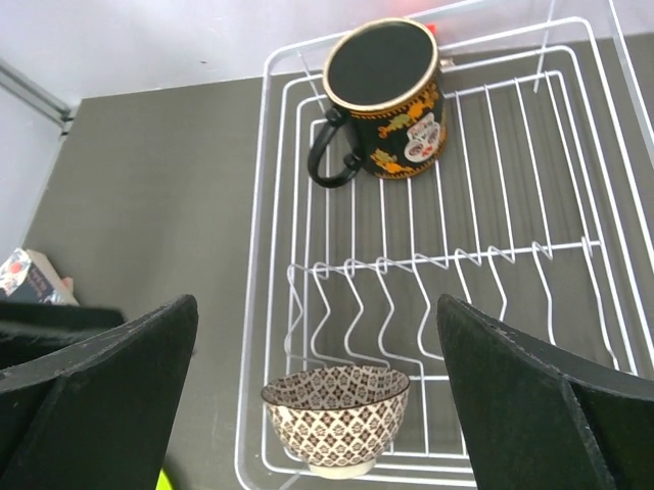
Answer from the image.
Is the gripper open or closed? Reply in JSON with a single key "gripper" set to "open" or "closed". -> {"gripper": "open"}
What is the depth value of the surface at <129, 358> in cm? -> 9.6 cm
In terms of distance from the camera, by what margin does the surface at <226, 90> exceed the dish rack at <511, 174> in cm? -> 17.6 cm
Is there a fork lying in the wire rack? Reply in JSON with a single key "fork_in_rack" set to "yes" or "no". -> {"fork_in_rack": "no"}
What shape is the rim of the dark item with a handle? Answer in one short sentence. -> Its rim is round.
